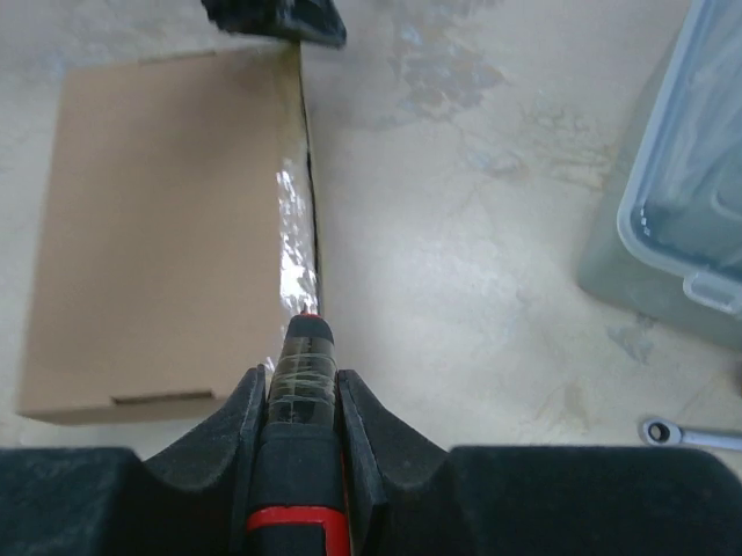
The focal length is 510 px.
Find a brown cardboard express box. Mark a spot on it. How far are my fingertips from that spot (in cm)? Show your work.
Where the fingertips would meet: at (305, 374), depth ≈ 14.8 cm
Brown cardboard express box: at (160, 312), depth ≈ 30.5 cm
Forward = object depth − fingertip depth = 30.5 − 14.8 = 15.7 cm
Right of the fingertips ≈ -9.0 cm
Down from the fingertips ≈ -1.0 cm
Straight-line distance = √(forward² + right² + down²) = √(15.7² + (-9.0)² + (-1.0)²) = 18.1 cm
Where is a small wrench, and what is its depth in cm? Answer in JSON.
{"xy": [662, 433], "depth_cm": 32.7}
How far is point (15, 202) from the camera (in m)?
0.435
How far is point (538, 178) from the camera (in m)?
0.387
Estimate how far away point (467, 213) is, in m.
0.386
